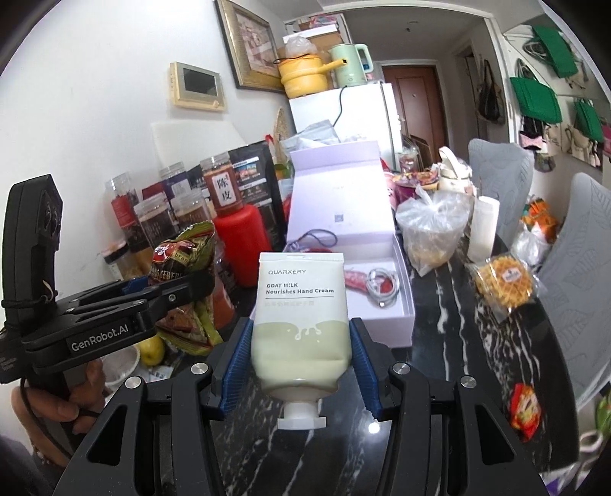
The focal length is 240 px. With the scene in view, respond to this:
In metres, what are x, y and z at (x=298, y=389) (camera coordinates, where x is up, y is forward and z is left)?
(-0.053, 0.087, 0.001)

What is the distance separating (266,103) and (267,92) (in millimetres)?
80

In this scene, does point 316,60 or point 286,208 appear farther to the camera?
point 316,60

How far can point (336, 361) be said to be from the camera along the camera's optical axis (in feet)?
0.32

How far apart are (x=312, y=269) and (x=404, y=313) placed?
25.0 cm

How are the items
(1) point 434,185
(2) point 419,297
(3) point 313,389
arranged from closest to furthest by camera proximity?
(3) point 313,389, (2) point 419,297, (1) point 434,185

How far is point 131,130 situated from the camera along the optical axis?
0.37 m

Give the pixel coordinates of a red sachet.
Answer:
(527,409)

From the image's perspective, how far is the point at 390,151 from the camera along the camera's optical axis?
983 millimetres

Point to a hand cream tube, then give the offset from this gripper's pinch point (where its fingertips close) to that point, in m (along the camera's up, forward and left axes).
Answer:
(302, 324), offset (0.005, -0.018, 0.000)

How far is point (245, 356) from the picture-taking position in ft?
0.33

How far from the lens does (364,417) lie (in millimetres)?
214

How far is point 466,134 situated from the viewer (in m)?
2.27

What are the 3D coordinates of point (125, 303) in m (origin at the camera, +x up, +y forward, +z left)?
(-0.024, 0.103, 0.098)

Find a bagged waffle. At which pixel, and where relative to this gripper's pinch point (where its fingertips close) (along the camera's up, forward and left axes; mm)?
(501, 282), offset (4, 124, -298)

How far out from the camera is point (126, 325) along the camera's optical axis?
87 millimetres

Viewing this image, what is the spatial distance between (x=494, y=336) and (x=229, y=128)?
2.927ft

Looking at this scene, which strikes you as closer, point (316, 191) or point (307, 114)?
point (316, 191)

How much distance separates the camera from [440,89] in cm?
239.2

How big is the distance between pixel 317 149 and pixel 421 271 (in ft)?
1.24
